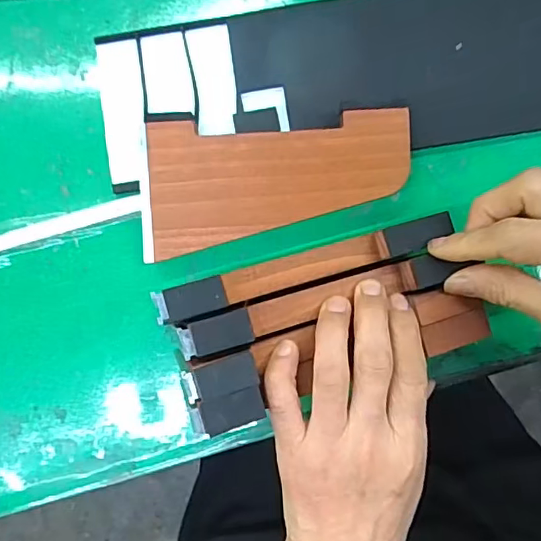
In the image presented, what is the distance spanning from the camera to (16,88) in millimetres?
328

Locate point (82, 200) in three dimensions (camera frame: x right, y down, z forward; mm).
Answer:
(-115, -43, 324)

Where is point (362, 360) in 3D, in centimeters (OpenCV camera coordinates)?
(4.1, 4.0, 23.7)

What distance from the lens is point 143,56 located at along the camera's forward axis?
326 mm

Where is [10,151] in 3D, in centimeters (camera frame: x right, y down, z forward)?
(-16.1, -7.3, 32.7)

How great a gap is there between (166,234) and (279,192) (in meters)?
0.069

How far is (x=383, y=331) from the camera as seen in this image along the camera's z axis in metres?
0.243

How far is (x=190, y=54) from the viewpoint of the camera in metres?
0.323

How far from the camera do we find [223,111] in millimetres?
318

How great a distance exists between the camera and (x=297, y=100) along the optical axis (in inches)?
12.47

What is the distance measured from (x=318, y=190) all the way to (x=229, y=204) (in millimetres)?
52

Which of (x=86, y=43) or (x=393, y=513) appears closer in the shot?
(x=393, y=513)

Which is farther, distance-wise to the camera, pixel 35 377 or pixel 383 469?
pixel 35 377

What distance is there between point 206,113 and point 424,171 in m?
0.137

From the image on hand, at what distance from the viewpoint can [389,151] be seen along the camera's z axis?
0.298 meters

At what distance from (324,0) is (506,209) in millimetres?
177

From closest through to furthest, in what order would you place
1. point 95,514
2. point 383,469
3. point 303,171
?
point 383,469 → point 303,171 → point 95,514

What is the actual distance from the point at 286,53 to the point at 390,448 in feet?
0.757

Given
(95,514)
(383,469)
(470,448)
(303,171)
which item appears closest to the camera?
(383,469)

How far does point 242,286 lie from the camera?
0.837 ft

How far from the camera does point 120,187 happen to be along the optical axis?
1.055 ft

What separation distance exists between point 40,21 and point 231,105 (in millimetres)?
134

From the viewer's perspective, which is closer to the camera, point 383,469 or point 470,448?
point 383,469
